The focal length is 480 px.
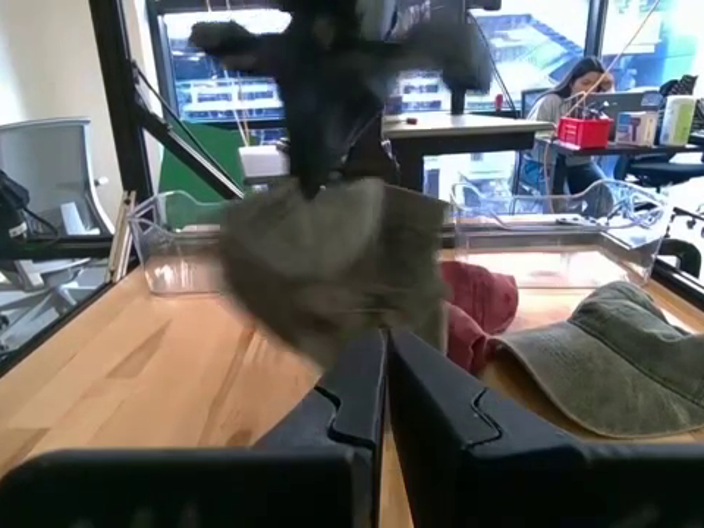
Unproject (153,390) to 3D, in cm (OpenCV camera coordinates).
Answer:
(-17.9, 11.4, 42.5)

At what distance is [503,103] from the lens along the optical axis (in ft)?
10.846

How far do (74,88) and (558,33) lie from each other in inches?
134.70

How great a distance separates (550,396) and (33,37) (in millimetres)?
3890

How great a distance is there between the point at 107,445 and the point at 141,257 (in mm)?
310

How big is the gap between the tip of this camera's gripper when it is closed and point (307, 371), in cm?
35.3

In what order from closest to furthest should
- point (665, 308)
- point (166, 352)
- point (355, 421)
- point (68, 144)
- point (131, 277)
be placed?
point (355, 421) → point (166, 352) → point (665, 308) → point (131, 277) → point (68, 144)

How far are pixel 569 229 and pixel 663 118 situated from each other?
6.872 feet

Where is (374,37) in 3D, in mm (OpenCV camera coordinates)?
(12, -125, 263)

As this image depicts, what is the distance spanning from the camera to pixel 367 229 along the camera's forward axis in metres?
0.263

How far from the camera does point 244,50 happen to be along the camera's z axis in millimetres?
283

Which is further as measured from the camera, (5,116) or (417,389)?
(5,116)

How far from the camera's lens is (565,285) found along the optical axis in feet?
2.004

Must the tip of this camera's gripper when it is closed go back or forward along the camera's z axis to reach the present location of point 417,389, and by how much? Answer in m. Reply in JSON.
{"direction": "back", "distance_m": 0.030}

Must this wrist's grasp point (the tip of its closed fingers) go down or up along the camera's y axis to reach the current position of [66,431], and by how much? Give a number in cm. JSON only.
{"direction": "down", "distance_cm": 11.5}

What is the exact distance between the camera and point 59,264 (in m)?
0.855

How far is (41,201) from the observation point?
6.786ft

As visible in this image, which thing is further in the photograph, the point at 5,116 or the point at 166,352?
the point at 5,116

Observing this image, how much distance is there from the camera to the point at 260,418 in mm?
385

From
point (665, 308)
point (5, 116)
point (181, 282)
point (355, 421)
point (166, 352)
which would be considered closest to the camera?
point (355, 421)

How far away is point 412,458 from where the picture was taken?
8.4 cm

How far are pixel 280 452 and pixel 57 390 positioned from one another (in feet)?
1.587

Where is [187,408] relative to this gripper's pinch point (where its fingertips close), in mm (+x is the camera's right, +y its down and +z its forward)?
(-149, 104, 291)

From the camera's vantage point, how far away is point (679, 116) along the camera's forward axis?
2166mm

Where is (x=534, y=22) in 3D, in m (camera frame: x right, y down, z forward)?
(1.254, -1.659, 3.269)

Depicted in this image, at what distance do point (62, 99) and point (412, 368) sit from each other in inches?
157.00

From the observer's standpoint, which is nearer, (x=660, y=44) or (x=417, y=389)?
(x=417, y=389)
